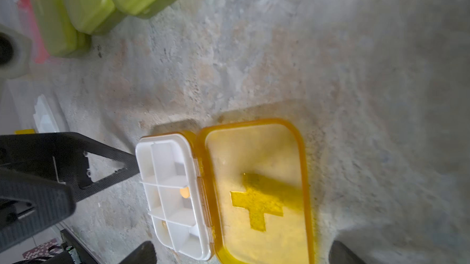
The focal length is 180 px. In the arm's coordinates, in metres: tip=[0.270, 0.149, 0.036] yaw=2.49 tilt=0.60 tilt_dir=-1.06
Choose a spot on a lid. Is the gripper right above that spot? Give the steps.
Lid: pixel (262, 199)
Going straight down, the gripper lands at: (262, 220)
Error right in the picture ≈ -0.001 m
Error up in the picture ≈ 0.014 m
Picture right, in the arm's axes = (cos(yaw), sin(yaw)) = (cos(2.49), sin(2.49)) = (-0.795, 0.606)
Picture up, in the arm's axes = (-sin(yaw), cos(yaw)) = (-0.606, -0.795)
Move = error right × picture right + error up × picture up = -0.001 × (-0.795, 0.606) + 0.014 × (-0.606, -0.795) = (-0.008, -0.012) m
New position = tip + move = (0.270, 0.149) + (-0.008, -0.012) = (0.262, 0.137) m
Length of the move = √((-0.008)² + (-0.012)²) = 0.014 m
Lined up (within 0.02 m)? 0.014 < 0.02, so yes
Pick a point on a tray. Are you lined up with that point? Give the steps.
Tray: pixel (171, 193)
Going straight down, the gripper lands at: (262, 220)
Error right in the picture ≈ -0.079 m
Error up in the picture ≈ 0.000 m
Picture right, in the arm's axes = (cos(yaw), sin(yaw)) = (cos(2.49), sin(2.49)) = (-0.795, 0.606)
Picture up, in the arm's axes = (-sin(yaw), cos(yaw)) = (-0.606, -0.795)
Move = error right × picture right + error up × picture up = -0.079 × (-0.795, 0.606) + 0.000 × (-0.606, -0.795) = (0.063, -0.048) m
New position = tip + move = (0.270, 0.149) + (0.063, -0.048) = (0.333, 0.101) m
Length of the move = √(0.063² + (-0.048)²) = 0.079 m
Lined up (within 0.02 m)? 0.079 ≥ 0.02, so no
